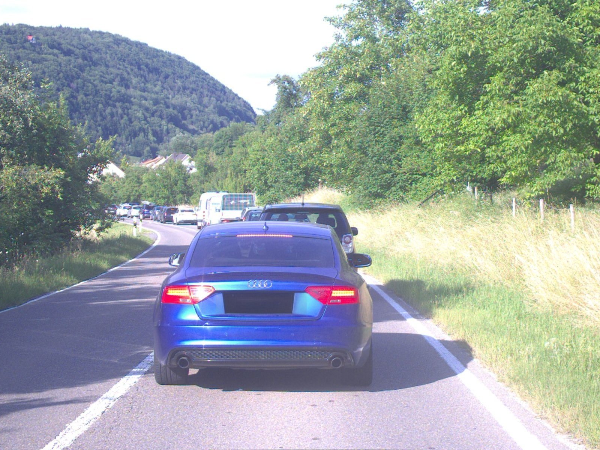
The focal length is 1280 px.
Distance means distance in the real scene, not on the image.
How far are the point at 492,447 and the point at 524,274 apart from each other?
13.6 m

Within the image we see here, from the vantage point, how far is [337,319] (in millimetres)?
9878

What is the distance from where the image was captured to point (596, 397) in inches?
379

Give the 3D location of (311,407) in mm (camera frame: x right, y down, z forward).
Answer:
(87, 1382, 9788)

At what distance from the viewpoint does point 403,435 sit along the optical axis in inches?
338

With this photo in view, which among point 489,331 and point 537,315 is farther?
point 537,315

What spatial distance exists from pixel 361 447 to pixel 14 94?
90.2 ft

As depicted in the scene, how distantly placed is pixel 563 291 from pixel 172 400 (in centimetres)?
832

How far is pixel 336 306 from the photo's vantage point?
989 centimetres

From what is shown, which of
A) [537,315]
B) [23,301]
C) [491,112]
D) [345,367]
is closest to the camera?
[345,367]

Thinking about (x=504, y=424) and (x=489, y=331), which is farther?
(x=489, y=331)

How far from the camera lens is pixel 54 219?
35880 millimetres

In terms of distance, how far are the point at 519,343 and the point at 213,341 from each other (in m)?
4.30

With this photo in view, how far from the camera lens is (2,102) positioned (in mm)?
34064

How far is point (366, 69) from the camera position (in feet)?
221

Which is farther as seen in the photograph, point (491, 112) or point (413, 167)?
point (413, 167)

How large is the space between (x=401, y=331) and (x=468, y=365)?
345 cm

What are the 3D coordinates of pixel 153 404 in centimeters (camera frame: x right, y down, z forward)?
(-113, 137, 989)

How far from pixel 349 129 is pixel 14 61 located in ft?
107

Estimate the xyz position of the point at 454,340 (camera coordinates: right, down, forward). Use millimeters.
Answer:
(1814, 1343, 15078)

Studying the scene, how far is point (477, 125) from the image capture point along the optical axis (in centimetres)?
3656

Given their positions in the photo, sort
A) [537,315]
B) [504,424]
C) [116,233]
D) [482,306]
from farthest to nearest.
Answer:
[116,233], [482,306], [537,315], [504,424]

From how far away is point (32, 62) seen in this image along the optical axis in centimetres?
3639
